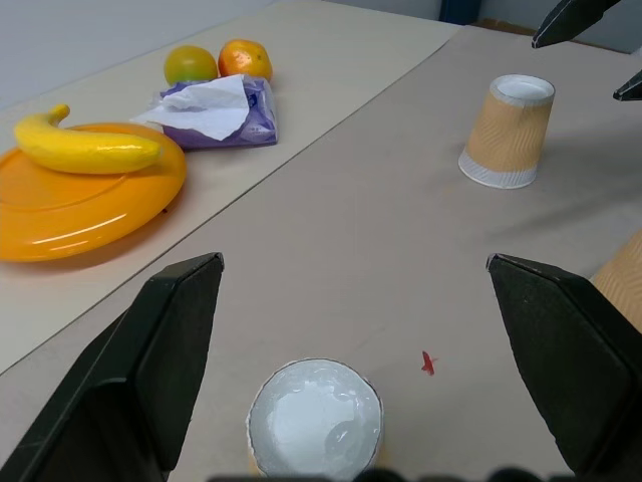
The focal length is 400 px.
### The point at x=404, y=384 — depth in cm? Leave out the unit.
23.7

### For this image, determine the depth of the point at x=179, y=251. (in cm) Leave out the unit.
32.4

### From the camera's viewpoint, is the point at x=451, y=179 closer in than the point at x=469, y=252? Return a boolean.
False

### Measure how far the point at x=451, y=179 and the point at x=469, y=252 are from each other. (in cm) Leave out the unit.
9.9

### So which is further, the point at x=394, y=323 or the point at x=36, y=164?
point at x=36, y=164

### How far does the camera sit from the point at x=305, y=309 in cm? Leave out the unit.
27.8

